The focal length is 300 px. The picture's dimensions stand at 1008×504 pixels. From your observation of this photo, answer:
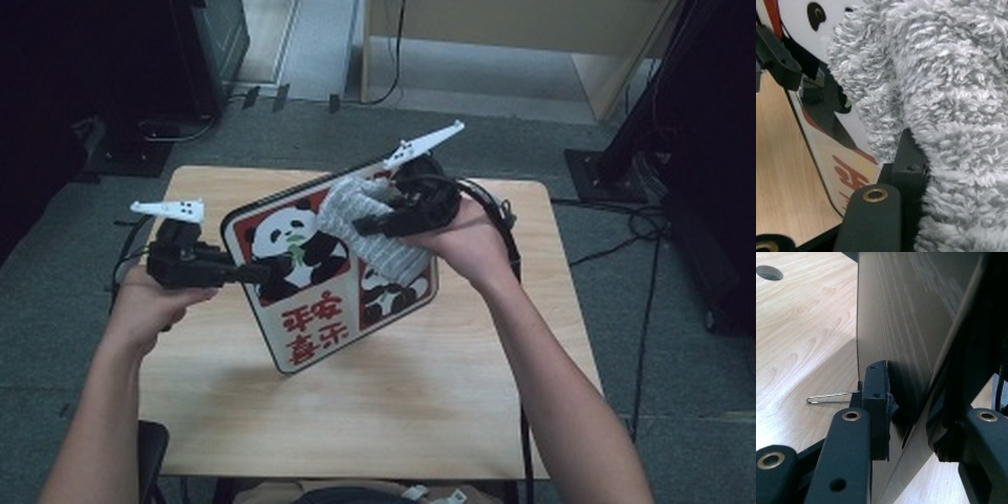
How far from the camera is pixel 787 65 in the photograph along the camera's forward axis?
20.2 centimetres

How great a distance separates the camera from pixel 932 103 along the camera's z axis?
0.264ft

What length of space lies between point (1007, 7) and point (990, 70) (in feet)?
0.056

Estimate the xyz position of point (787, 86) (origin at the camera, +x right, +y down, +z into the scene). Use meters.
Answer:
(-0.061, -0.026, 0.214)

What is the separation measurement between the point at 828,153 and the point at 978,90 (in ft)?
0.680

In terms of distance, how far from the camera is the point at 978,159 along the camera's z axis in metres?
0.074

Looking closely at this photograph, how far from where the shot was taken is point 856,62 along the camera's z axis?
0.103m

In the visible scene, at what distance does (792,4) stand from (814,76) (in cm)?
4.6

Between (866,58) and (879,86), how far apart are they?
0.033 ft

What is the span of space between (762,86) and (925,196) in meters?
0.501

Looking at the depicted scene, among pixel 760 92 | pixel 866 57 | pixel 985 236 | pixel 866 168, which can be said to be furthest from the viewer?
pixel 760 92

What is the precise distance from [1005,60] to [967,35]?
1.3 cm

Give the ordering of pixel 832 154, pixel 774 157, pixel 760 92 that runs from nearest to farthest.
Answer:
pixel 832 154, pixel 774 157, pixel 760 92

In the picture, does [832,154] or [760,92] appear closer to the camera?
[832,154]

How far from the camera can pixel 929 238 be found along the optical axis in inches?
2.94

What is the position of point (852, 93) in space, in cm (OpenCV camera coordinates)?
(-1.0, -1.2, 11.1)

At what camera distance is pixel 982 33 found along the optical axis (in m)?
0.078

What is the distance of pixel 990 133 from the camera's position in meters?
0.075

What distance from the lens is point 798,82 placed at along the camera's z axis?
21.2cm

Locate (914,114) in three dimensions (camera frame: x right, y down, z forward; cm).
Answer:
(0.9, -0.3, 8.4)

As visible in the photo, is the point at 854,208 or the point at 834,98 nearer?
the point at 854,208

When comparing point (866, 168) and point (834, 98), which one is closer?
point (834, 98)

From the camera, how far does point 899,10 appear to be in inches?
3.39
